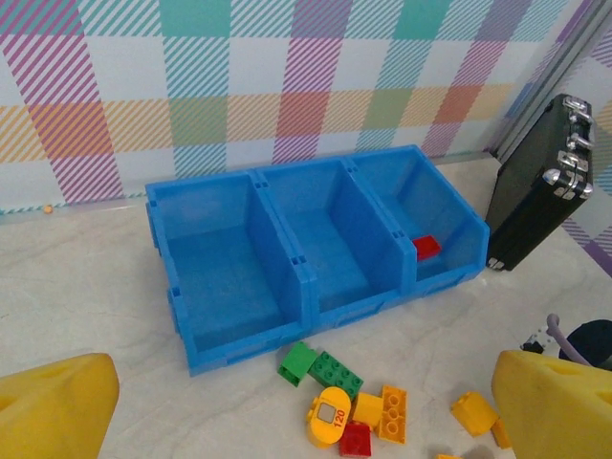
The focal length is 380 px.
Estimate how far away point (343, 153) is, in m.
0.762
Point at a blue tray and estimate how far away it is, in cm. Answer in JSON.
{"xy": [279, 253], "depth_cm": 49.0}
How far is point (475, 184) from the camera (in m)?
0.819
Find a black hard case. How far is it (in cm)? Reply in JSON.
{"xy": [545, 181], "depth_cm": 51.5}
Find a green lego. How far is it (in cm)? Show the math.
Pixel: (326, 370)
Edges: (314, 361), (357, 393)
Size in the image = √((357 - 314)² + (393 - 361)²) = 54 px
Actual size ≈ 6.4 cm
Depth = focal length · actual size / size in the image = 380 · 6.4 / 54 = 45.0 cm
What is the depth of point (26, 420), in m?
0.064
